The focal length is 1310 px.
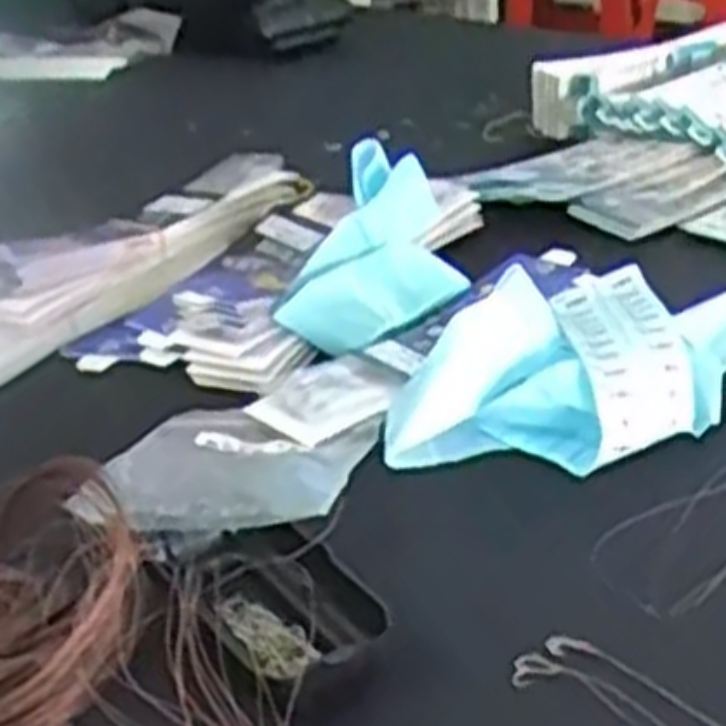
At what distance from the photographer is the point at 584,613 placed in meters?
0.46

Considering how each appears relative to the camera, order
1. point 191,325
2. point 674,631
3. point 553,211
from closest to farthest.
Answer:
point 674,631
point 191,325
point 553,211

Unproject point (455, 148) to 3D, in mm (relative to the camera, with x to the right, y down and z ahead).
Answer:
(64, -148, 913)

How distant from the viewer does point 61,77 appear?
101.1 centimetres

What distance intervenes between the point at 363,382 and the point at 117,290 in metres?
0.14

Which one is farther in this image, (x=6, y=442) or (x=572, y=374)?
(x=6, y=442)

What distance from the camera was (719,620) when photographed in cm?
45.2

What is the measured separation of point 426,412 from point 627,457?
86 millimetres

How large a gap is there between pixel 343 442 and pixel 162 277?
17.3cm

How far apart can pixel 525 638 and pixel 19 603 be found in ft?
0.60

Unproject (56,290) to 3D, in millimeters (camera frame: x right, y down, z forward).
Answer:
(-144, -34, 627)

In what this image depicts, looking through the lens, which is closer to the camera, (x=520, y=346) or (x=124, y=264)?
(x=520, y=346)

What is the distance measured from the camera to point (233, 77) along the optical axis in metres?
1.17

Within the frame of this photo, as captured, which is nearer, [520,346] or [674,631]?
[674,631]

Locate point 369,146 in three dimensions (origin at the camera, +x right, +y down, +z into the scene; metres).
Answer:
(0.003, -0.109, 0.674)

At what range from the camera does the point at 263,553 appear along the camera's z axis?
1.524 feet

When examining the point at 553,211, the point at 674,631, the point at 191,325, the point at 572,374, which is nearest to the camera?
the point at 674,631

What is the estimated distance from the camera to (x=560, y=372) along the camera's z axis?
536 millimetres

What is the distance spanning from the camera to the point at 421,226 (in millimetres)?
689

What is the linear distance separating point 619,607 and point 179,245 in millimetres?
323

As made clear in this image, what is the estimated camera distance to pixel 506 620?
447 millimetres

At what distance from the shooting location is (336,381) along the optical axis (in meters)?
0.60

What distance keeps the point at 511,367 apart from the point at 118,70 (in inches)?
24.45
